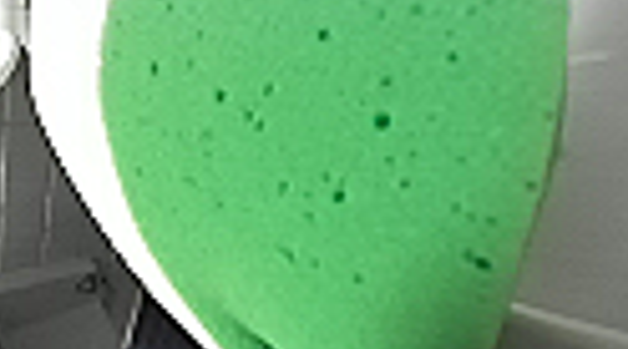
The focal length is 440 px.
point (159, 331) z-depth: 1.079 meters
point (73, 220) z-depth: 0.791 meters
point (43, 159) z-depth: 0.668 meters
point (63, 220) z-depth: 0.771 meters
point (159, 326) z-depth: 1.076 meters
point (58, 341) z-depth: 0.820 meters
